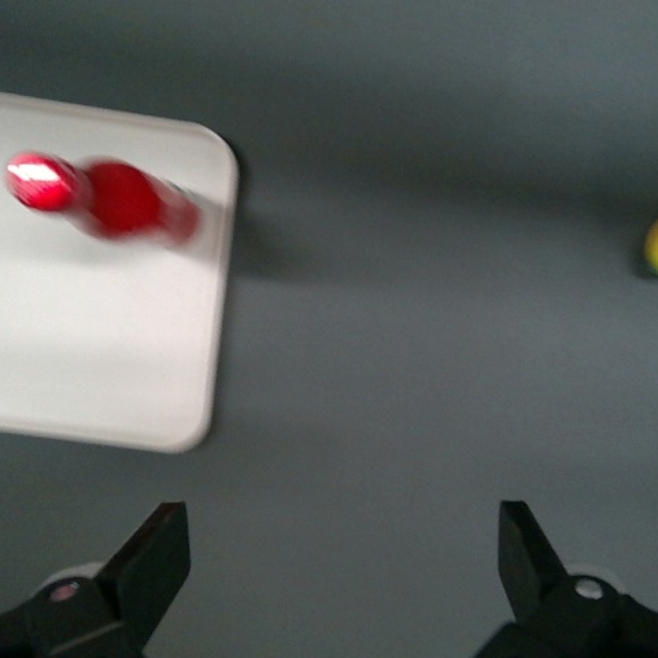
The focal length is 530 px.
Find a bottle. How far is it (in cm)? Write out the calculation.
Location: (110, 198)
Edges: (87, 232), (117, 160)
Apparent span = √((117 − 87)² + (232 − 160)²) = 78 px
True span ≈ 4.4 cm
Depth = focal length × true span ÷ apparent span = 530 × 4.4 ÷ 78 = 29.9 cm
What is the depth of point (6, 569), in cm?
45.2
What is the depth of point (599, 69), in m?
0.442
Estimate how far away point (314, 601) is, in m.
0.473
